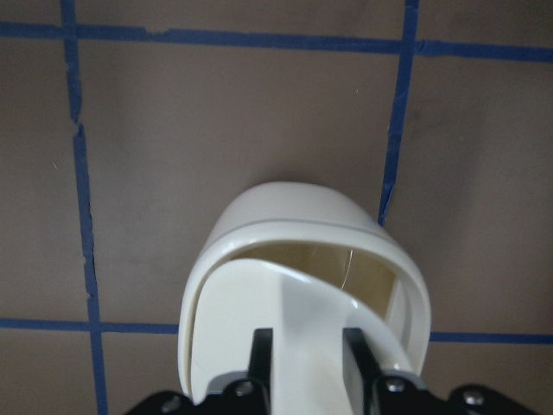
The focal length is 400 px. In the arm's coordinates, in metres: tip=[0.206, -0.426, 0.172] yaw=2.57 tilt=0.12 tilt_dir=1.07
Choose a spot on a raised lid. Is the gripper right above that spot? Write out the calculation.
Raised lid: pixel (297, 303)
Where the gripper would land: (306, 337)
Offset right in the image ~ -0.003 m
Offset up in the image ~ 0.014 m
Image right, in the arm's axes = (cos(yaw), sin(yaw)) = (cos(2.57), sin(2.57)) = (-0.841, 0.541)
Image up, in the arm's axes = (-sin(yaw), cos(yaw)) = (-0.541, -0.841)
Move = offset right * image right + offset up * image up = -0.003 * (-0.841, 0.541) + 0.014 * (-0.541, -0.841) = (-0.005, -0.013) m
Target = tip + move = (0.206, -0.426) + (-0.005, -0.013) = (0.201, -0.439) m
Distance to move = sqrt((-0.005)**2 + (-0.013)**2) = 0.014 m
Lined up (within 0.02 m)? 0.014 < 0.02, so yes
